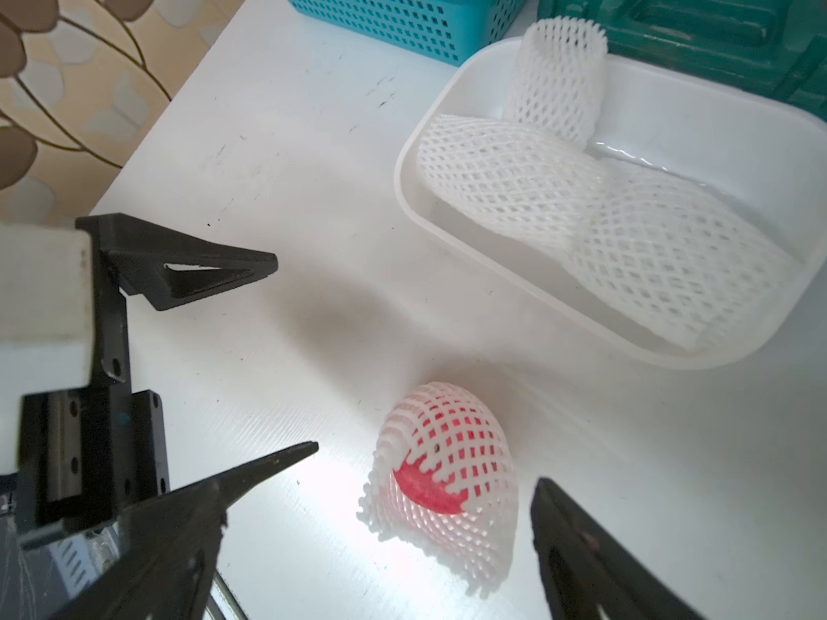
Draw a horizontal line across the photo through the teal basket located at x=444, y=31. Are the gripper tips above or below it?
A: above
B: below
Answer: B: below
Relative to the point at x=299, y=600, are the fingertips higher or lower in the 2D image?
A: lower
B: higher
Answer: B: higher
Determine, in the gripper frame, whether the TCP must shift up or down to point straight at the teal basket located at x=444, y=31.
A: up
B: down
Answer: A: up
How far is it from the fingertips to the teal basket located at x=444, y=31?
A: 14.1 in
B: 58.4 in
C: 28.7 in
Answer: A: 14.1 in
